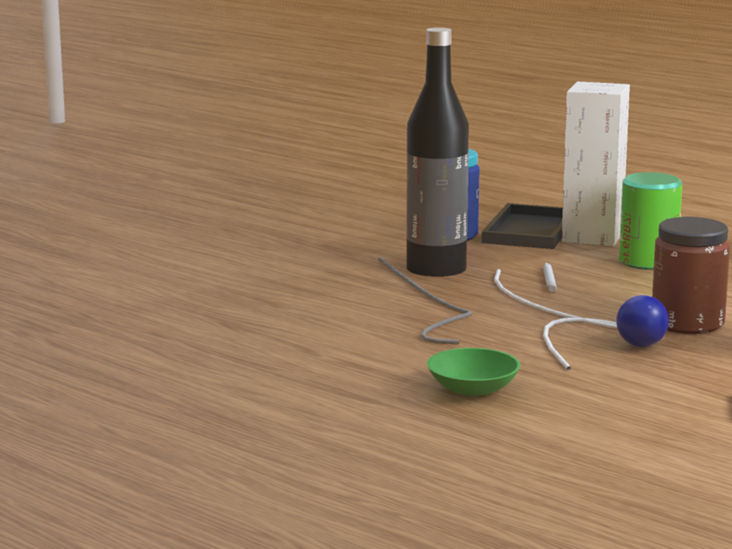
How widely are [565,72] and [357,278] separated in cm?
143.0

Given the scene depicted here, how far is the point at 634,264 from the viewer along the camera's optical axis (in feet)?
6.865

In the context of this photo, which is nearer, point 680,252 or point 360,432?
point 360,432

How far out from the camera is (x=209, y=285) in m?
2.035

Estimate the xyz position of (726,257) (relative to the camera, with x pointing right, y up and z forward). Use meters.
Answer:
(0.399, 0.019, 1.846)

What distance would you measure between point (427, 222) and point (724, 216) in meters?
0.513

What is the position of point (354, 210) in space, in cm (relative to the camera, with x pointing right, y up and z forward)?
(-1.6, 9.0, 236.3)

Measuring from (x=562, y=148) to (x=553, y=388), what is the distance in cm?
108.2

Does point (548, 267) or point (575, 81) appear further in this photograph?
point (575, 81)

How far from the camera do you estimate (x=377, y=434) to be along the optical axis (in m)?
1.592

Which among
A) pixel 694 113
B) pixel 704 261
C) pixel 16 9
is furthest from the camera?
pixel 16 9

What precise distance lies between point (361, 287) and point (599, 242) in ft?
1.175

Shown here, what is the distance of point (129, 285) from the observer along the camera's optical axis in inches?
80.14

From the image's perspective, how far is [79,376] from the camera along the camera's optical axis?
174.1cm

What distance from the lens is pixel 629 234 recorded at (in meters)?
2.087

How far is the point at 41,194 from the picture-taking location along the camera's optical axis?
8.045 ft

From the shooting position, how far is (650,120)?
2929mm
